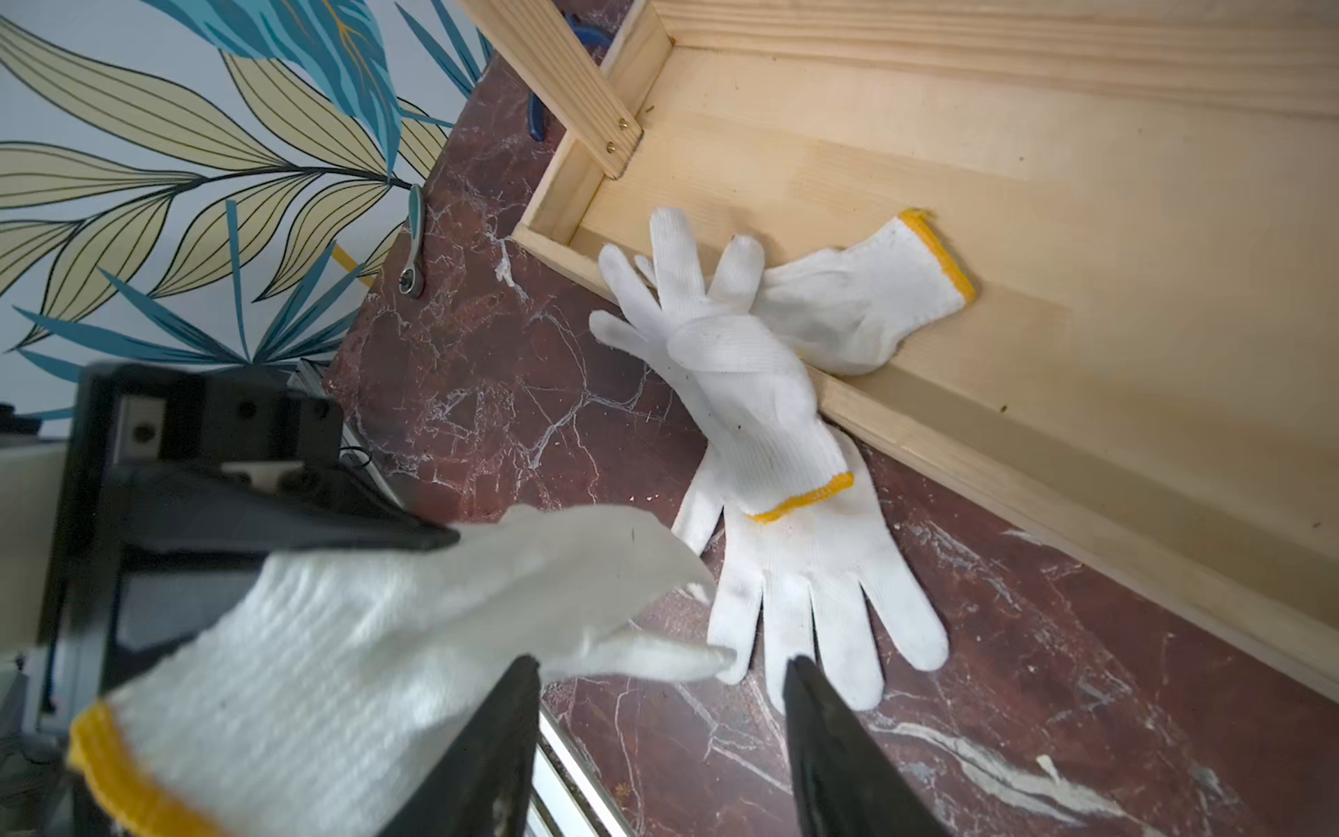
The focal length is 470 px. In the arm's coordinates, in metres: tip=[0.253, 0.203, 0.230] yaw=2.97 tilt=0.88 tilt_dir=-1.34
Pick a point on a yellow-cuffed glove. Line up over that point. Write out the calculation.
Yellow-cuffed glove: pixel (363, 653)
Spot straight below the gripper: (815, 616)
Gap right in the picture: about -0.084 m
Gap up in the picture: about 0.001 m
Picture right, in the arm's axes = (cos(yaw), sin(yaw)) = (cos(2.97), sin(2.97)) = (-0.985, 0.171)
Picture up, in the arm's axes = (-sin(yaw), cos(yaw)) = (-0.171, -0.985)
Move = gap right * picture right + gap up * picture up = -0.084 * (-0.985, 0.171) + 0.001 * (-0.171, -0.985) = (0.083, -0.015) m
Goal = tip + move = (0.253, 0.203) + (0.083, -0.015) = (0.336, 0.188) m
Distance to move = sqrt(0.083^2 + (-0.015)^2) = 0.084 m
Already lined up (within 0.02 m)? 0.084 >= 0.02, so no
